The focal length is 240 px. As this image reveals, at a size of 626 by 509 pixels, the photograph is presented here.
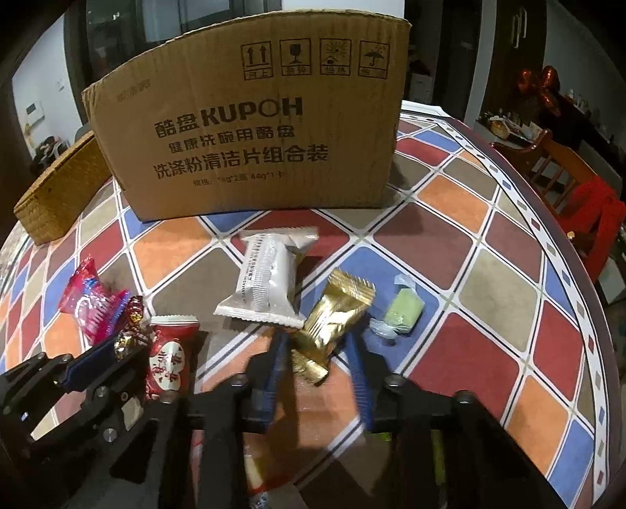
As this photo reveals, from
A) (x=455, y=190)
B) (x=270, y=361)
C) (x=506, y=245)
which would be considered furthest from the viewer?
(x=455, y=190)

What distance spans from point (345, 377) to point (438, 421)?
0.06 m

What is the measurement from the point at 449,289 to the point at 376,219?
0.260ft

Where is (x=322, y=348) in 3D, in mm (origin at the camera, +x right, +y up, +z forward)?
(3, -38, 112)

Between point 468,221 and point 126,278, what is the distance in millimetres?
303

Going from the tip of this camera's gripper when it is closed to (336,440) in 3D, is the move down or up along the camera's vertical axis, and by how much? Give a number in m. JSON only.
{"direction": "down", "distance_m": 0.046}

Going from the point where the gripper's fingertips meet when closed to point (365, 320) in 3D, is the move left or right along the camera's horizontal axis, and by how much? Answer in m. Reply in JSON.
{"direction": "right", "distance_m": 0.027}

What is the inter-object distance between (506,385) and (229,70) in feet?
0.82

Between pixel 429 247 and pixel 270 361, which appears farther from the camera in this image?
pixel 429 247

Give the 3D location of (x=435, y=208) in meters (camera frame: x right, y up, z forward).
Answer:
(0.108, 0.055, 0.195)

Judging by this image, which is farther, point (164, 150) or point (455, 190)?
point (455, 190)

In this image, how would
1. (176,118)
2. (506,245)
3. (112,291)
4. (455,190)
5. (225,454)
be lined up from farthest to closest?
(455,190)
(506,245)
(112,291)
(176,118)
(225,454)

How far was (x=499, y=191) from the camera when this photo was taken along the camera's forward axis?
8.76 inches

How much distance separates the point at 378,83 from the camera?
0.347 feet

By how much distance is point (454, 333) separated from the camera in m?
0.13

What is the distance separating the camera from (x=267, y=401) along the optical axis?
0.07m

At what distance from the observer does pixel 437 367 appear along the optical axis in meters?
0.12

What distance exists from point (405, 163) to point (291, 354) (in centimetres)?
23.6

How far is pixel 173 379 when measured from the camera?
0.317ft

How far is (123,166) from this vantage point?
0.14 metres

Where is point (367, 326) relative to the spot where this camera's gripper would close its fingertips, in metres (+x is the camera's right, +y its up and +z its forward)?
(0.028, 0.004, 0.003)

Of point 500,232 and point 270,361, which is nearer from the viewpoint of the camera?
point 270,361

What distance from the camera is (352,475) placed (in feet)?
0.28

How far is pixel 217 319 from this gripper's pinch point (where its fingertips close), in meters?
0.06

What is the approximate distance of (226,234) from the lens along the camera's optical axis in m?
0.18

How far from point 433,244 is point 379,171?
0.07 m

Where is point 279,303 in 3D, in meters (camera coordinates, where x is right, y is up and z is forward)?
(-0.019, -0.017, 0.121)
